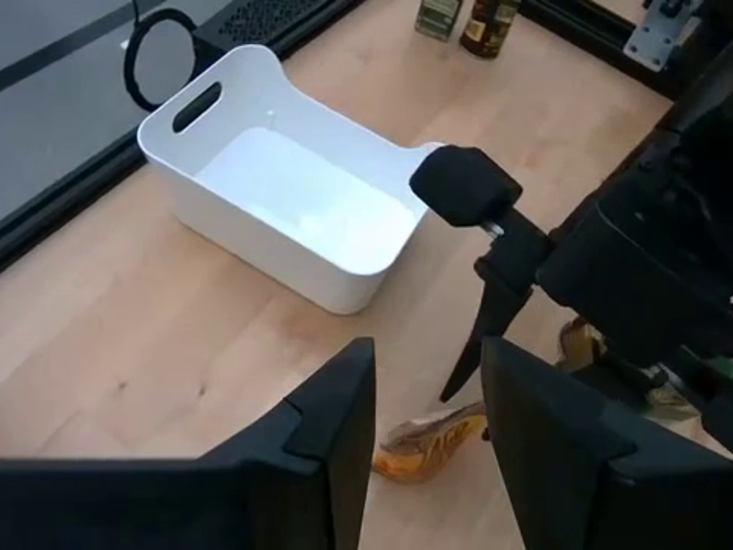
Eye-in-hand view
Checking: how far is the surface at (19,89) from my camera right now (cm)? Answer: 148.0 cm
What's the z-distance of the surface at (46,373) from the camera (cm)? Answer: 32.5 cm
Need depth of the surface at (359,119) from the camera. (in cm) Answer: 48.4 cm
